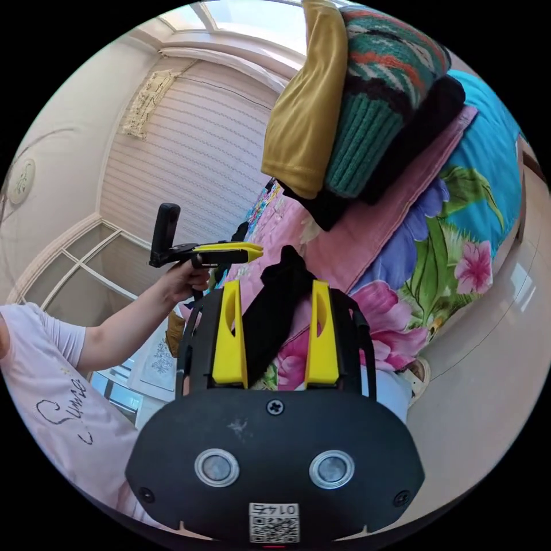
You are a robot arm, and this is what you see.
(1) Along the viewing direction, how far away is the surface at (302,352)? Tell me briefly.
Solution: Measured from the camera, the surface at (302,352) is 0.196 metres away.
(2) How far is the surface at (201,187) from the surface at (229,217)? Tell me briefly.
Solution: The distance of the surface at (201,187) from the surface at (229,217) is about 0.451 metres.
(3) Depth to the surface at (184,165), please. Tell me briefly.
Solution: The surface at (184,165) appears at a camera distance of 1.149 metres.
